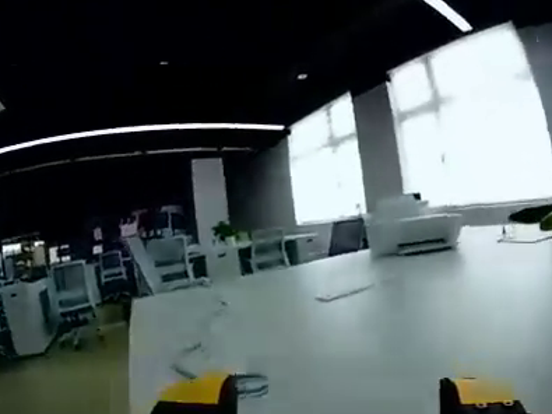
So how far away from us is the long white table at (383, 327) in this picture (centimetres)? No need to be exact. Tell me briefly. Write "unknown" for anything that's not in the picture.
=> It's about 43 cm away.
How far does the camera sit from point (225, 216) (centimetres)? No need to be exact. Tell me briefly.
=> Somewhere near 603 cm.
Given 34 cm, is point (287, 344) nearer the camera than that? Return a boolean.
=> False
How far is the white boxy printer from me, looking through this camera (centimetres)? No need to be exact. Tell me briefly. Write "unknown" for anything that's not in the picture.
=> Estimated at 120 cm.
